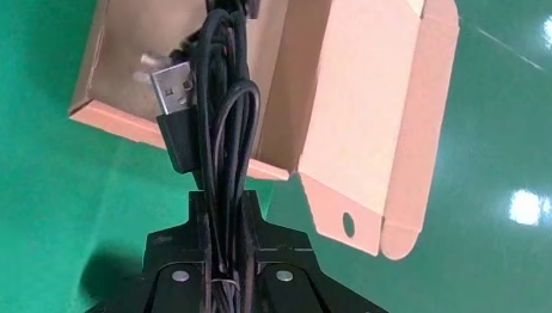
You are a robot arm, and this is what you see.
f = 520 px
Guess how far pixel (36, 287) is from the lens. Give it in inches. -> 13.7 inches.
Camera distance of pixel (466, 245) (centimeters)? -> 64.0 centimeters.
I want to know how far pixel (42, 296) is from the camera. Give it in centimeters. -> 35.0 centimeters.
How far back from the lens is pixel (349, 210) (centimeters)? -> 51.4 centimeters.
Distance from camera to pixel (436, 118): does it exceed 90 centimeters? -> No.
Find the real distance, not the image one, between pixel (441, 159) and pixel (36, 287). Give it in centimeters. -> 45.4 centimeters.
